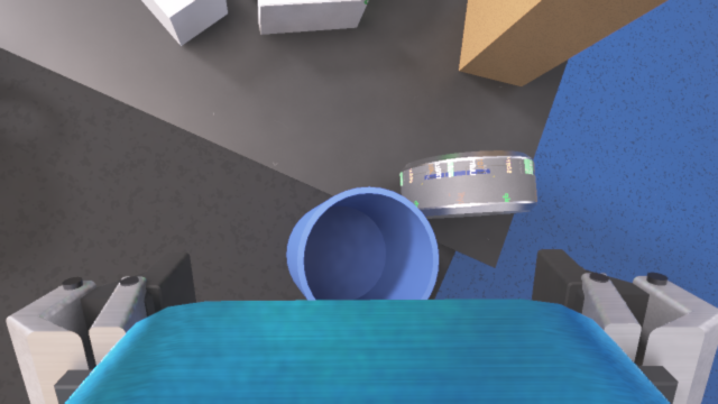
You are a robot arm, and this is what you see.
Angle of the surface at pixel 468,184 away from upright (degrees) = 66
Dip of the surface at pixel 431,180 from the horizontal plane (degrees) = 54
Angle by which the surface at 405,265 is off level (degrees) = 90
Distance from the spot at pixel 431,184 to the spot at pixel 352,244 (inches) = 3.1
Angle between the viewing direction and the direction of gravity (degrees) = 13
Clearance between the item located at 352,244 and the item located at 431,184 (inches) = 0.3
